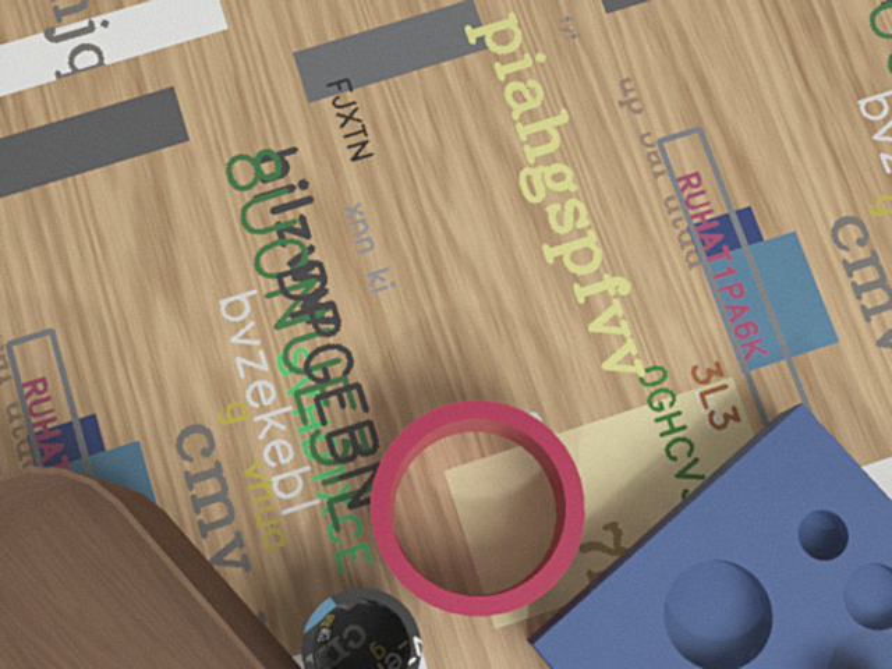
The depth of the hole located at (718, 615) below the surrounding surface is 0.6 in.
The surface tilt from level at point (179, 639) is 0°.
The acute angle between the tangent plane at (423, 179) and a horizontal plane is 0°.
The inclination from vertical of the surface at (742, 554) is 90°.
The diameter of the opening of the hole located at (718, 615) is 1.9 in.
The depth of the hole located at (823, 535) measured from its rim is 0.6 in.
